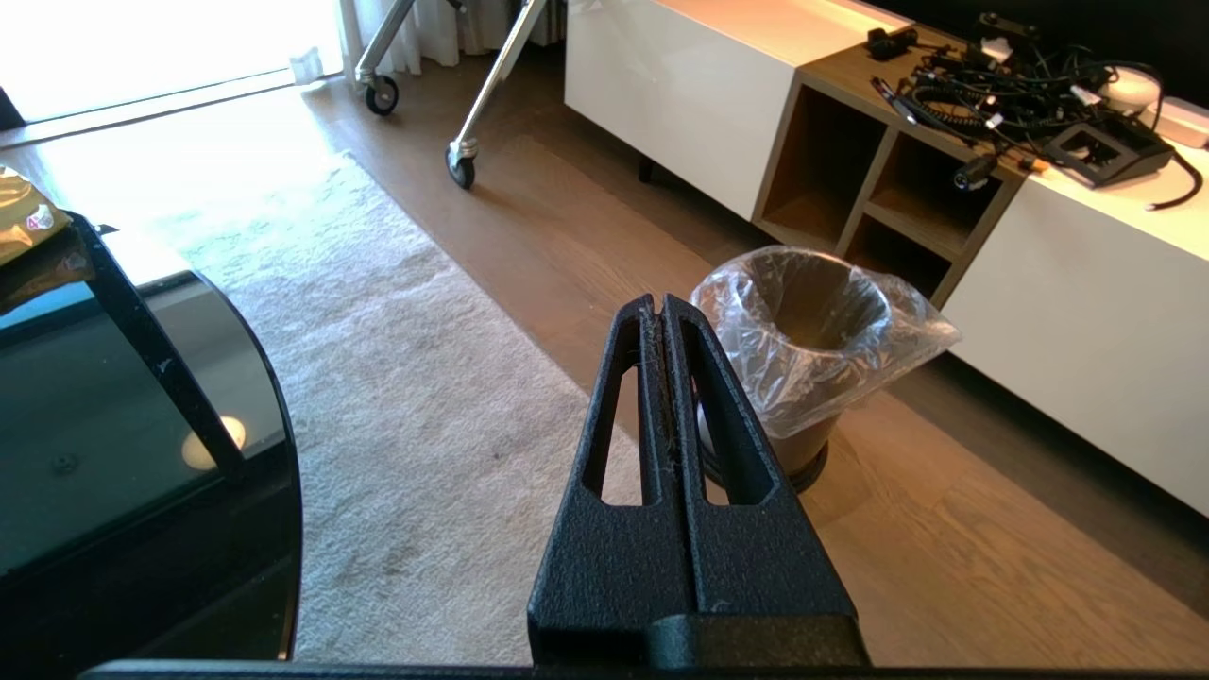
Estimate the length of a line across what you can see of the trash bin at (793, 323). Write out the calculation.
Physical span ≈ 23.0 cm
Endpoints: (731, 259), (863, 396)
Apparent span = √((863 - 731)² + (396 - 259)²) = 190 px
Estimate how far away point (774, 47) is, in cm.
103.5
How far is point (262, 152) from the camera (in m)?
1.454
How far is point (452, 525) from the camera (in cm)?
85.2
